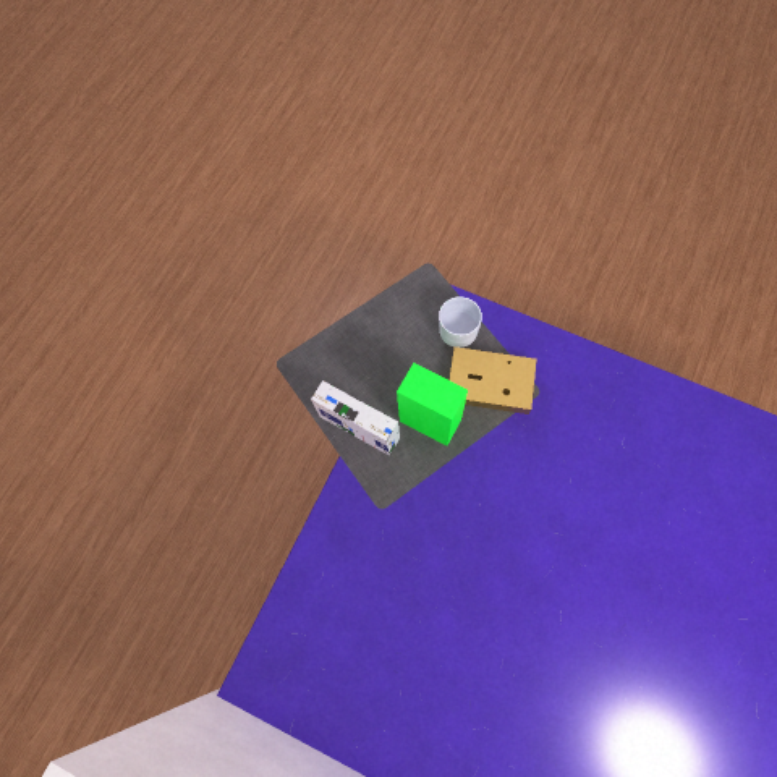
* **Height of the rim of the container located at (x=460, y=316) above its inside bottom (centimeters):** 5
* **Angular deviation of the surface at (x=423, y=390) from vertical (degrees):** 90
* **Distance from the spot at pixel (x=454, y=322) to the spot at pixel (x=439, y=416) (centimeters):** 26
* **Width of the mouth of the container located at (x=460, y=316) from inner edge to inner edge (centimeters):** 7
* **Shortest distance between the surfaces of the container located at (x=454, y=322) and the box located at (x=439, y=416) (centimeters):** 11
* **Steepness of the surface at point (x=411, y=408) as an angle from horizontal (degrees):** 89
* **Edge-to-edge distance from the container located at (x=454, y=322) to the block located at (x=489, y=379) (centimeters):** 1
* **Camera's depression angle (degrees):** 70
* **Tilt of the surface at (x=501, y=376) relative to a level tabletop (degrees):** 0
